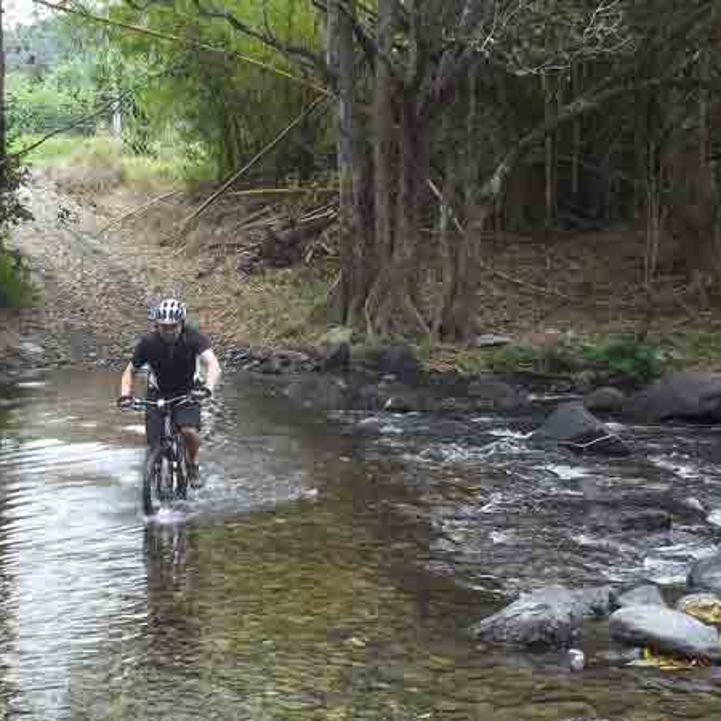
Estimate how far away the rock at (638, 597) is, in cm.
939.8
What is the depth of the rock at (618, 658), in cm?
838.3
